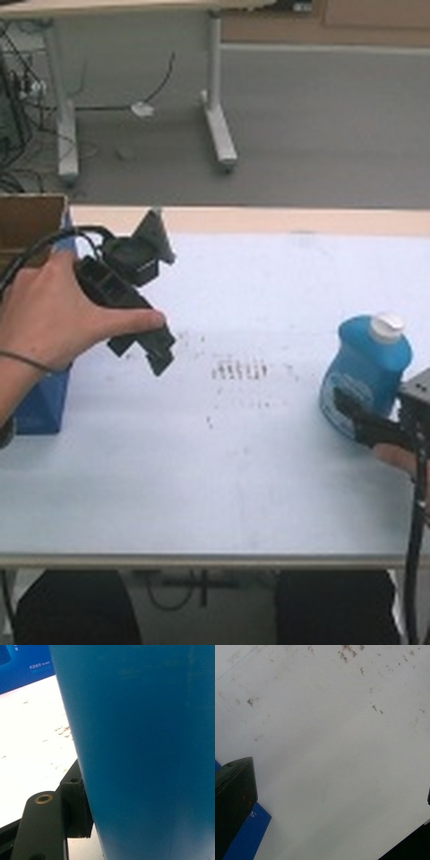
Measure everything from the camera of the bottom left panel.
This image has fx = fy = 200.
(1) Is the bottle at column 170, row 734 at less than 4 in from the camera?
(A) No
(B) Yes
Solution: B
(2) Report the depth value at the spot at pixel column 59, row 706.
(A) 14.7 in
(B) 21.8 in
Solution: A
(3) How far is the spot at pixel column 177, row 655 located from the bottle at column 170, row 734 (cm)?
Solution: 1.6 cm
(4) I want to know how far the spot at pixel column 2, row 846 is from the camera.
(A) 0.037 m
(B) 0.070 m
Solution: B
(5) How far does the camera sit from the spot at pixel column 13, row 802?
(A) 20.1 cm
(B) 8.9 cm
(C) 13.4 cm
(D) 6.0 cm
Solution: A
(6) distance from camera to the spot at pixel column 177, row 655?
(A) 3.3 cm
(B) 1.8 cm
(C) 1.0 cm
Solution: A
